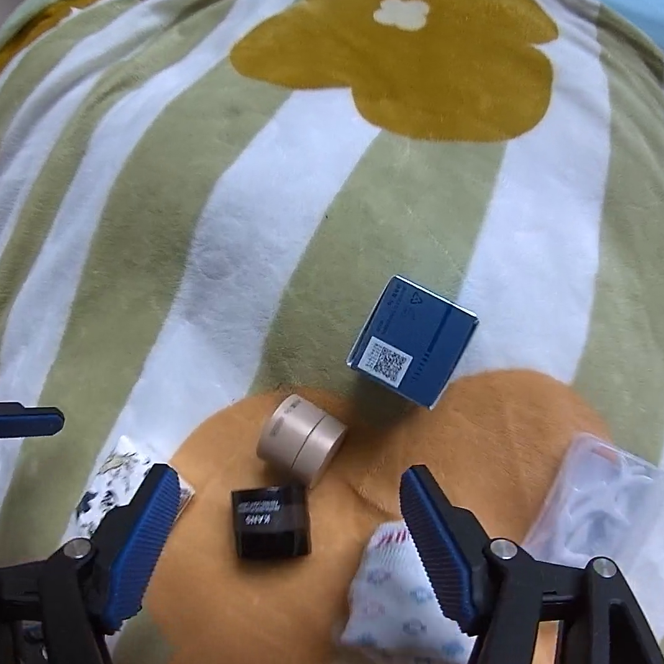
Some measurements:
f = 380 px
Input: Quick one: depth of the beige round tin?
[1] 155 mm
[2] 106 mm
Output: [1] 155 mm
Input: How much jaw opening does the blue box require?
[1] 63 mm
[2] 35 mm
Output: [2] 35 mm
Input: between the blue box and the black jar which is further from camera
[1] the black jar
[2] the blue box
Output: [1] the black jar
